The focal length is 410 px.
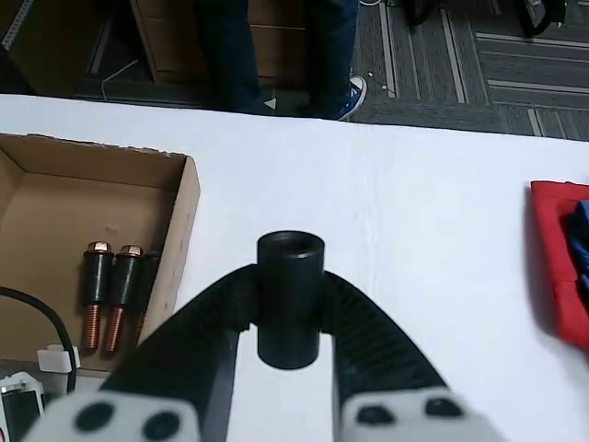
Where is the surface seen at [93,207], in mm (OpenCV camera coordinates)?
(-166, -11, 332)

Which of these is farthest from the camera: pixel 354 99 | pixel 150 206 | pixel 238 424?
pixel 354 99

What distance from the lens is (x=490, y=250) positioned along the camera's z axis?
0.344 metres

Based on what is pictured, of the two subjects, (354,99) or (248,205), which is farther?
(354,99)

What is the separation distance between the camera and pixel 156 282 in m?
0.266

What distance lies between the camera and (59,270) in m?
0.307

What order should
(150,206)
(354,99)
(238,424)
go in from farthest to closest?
1. (354,99)
2. (150,206)
3. (238,424)

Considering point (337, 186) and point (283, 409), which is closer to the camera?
point (283, 409)

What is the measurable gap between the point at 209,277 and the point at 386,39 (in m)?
1.322

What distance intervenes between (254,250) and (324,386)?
4.44 inches

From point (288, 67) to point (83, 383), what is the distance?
1.118 meters

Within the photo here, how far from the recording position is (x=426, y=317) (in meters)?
0.314

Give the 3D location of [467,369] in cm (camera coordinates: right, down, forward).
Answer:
(11.9, 10.6, 29.9)

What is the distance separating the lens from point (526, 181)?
1.242ft

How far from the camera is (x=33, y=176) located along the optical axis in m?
0.340

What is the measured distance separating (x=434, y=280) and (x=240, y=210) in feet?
0.545

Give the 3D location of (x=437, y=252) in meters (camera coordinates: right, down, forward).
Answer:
(0.111, 0.026, 0.340)

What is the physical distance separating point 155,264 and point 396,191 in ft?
0.680

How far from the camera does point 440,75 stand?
4.438 feet

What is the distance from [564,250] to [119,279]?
33.4 cm

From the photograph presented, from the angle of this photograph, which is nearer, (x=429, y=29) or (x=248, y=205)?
(x=248, y=205)

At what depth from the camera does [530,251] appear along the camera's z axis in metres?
0.347

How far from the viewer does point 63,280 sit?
304 millimetres
